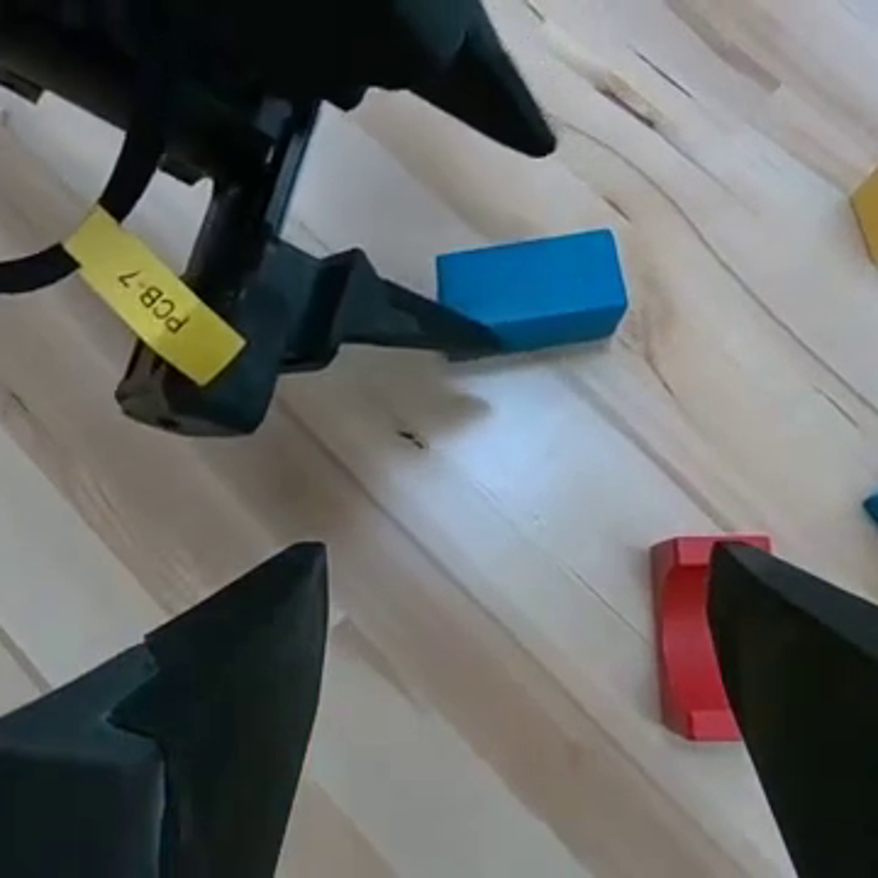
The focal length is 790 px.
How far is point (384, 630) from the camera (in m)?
0.267
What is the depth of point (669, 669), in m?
0.253
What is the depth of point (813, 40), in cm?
31.4
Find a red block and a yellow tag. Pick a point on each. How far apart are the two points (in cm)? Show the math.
Red block: pixel (698, 715), depth ≈ 23.6 cm
Yellow tag: pixel (149, 296), depth ≈ 16.7 cm
Offset across the image ≈ 17.9 cm
Depth offset = 23.6 - 16.7 = 6.9 cm
Straight-line distance = √(offset across the image² + depth offset²) = √(17.9² + 6.9²) = 19.2 cm
